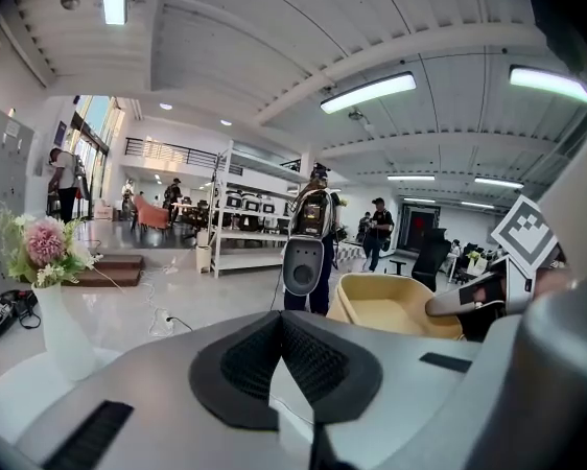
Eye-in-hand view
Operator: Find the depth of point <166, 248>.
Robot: I'd say 203.8 centimetres.
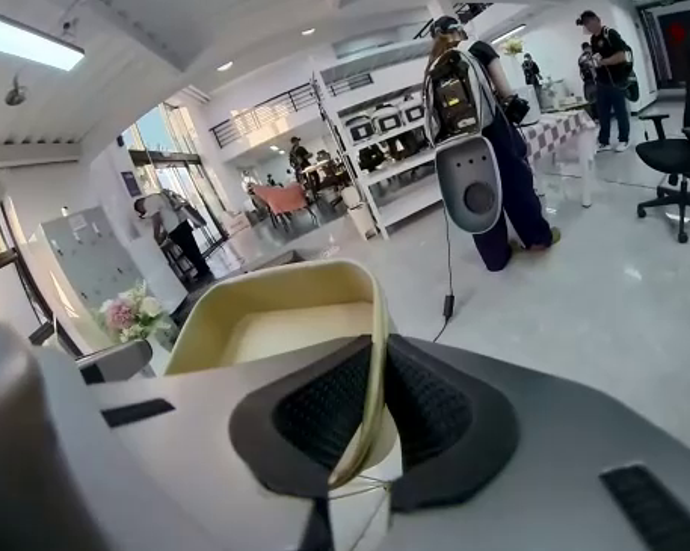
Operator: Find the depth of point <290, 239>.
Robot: I'd say 297.0 centimetres.
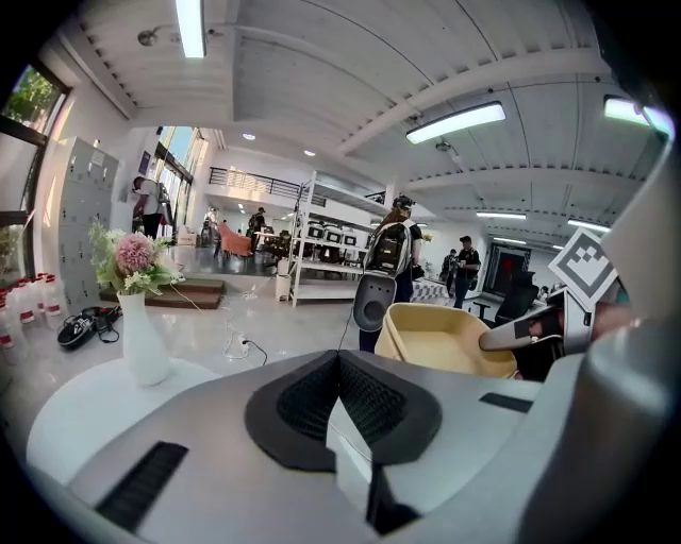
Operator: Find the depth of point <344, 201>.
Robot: I'd say 271.3 centimetres.
